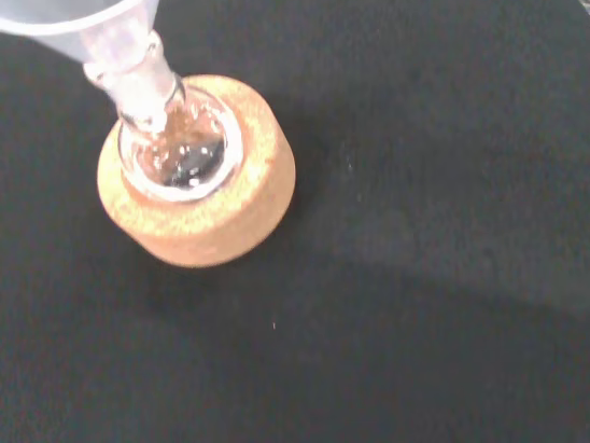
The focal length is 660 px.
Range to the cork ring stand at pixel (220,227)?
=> The cork ring stand at pixel (220,227) sits 260 mm from the camera.
